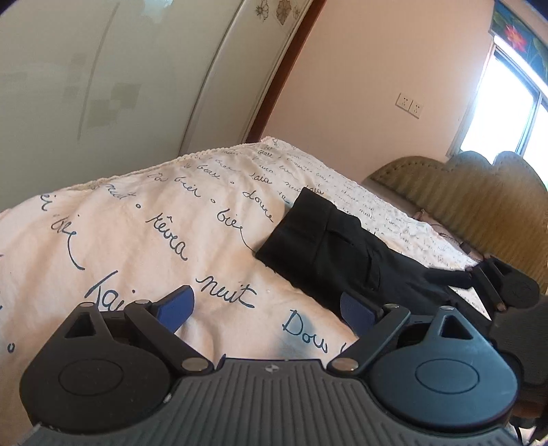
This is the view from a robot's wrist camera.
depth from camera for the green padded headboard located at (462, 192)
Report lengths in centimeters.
127.9

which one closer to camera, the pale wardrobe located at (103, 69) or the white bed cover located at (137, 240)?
white bed cover

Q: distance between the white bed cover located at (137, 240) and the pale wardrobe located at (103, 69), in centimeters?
47.8

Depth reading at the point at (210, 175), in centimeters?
29.1

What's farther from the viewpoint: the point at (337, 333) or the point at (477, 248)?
point at (477, 248)

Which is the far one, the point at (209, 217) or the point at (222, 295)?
point at (209, 217)

